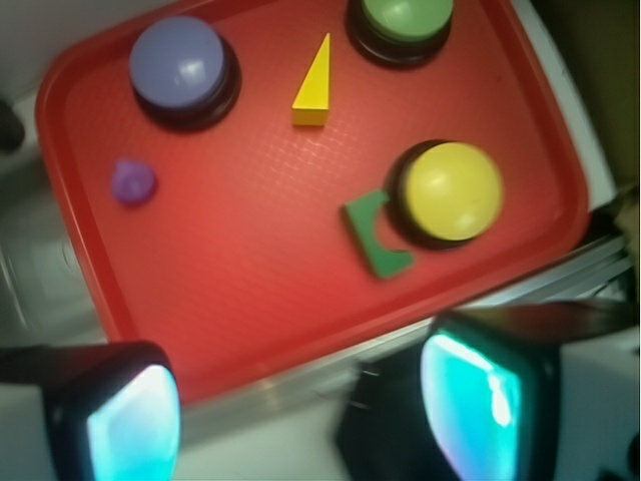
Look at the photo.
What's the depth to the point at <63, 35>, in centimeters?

It's about 23.6 centimeters away.

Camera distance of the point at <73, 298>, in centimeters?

25.7 centimeters.

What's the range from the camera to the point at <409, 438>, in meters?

I'd say 0.248 meters.

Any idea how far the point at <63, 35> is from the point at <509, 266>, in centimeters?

About 39.9 centimeters apart.

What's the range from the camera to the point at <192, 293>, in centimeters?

Roughly 25.9 centimeters.

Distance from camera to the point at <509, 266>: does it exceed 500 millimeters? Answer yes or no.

No

